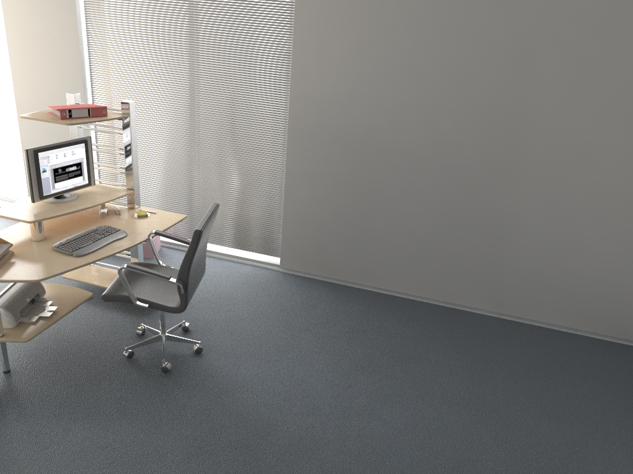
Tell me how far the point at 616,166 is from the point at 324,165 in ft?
7.25

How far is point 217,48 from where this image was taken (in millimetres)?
4605

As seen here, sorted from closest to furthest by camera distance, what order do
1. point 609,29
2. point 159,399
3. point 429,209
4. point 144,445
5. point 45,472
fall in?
point 45,472 → point 144,445 → point 159,399 → point 609,29 → point 429,209

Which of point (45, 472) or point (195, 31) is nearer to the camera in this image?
point (45, 472)

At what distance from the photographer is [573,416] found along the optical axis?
357cm

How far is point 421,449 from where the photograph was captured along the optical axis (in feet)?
10.5

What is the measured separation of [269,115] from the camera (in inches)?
185

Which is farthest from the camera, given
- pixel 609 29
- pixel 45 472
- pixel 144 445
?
pixel 609 29

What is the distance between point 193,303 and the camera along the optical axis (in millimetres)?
4474

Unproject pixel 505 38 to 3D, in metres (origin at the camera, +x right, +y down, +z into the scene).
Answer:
(1.35, -1.41, 3.89)

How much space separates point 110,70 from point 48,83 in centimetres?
66

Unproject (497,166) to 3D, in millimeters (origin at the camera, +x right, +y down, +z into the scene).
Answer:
(1401, -547, 4233)

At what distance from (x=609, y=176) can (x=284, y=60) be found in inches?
104

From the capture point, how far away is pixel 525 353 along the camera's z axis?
4191mm

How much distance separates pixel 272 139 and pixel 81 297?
201 centimetres

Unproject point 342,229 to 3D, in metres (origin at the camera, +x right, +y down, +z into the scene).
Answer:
(0.23, -0.07, 4.81)

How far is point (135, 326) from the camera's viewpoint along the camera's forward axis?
13.5 ft

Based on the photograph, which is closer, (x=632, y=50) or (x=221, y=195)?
(x=632, y=50)

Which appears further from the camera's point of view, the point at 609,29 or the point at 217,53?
the point at 217,53

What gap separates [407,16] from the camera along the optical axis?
4.03 meters

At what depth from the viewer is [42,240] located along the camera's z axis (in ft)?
12.1

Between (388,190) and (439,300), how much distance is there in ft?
3.55

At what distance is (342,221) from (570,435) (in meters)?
2.37
